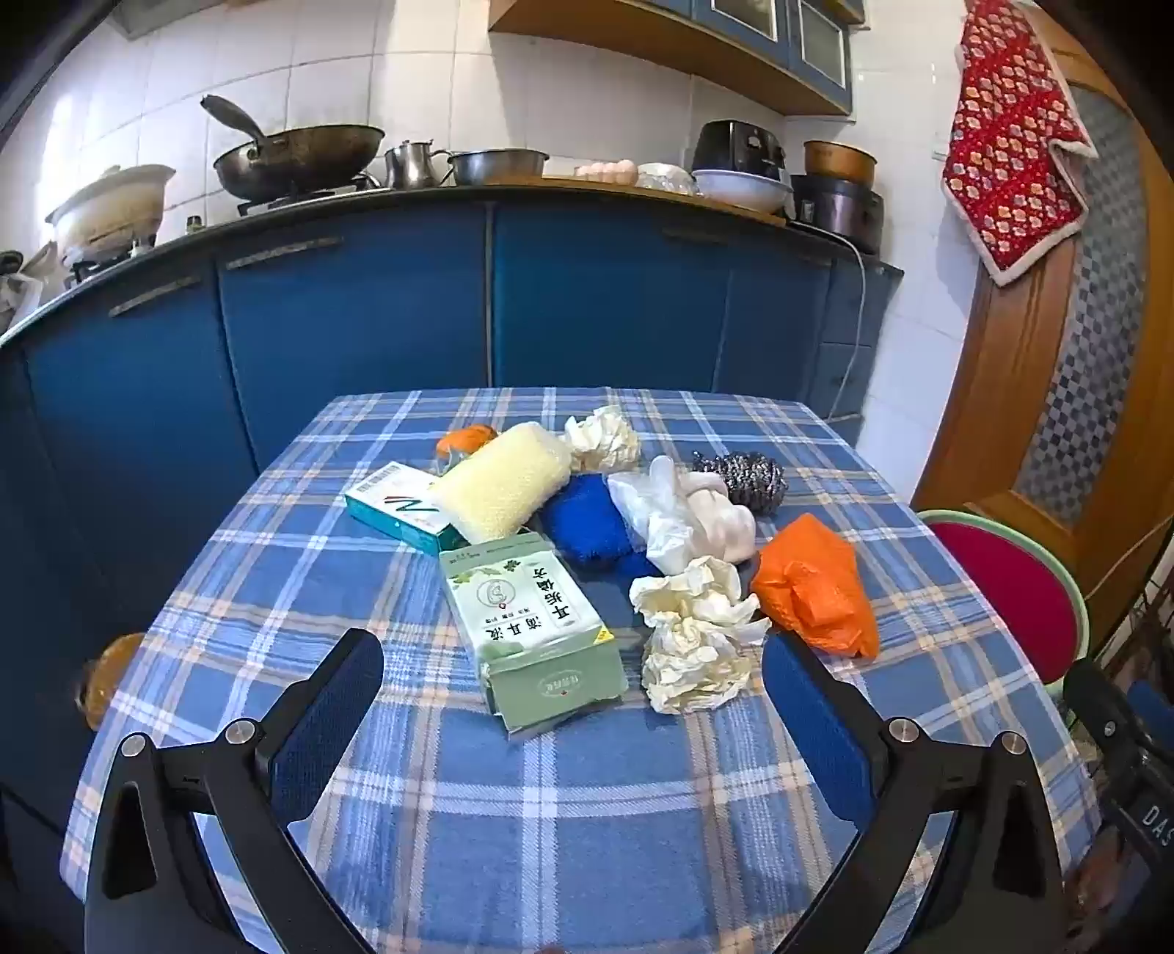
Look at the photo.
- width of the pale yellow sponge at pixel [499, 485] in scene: 2in
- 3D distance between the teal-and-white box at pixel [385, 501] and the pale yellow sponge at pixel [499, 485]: 3in
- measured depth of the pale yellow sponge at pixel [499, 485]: 10in
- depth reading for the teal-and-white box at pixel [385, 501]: 11in
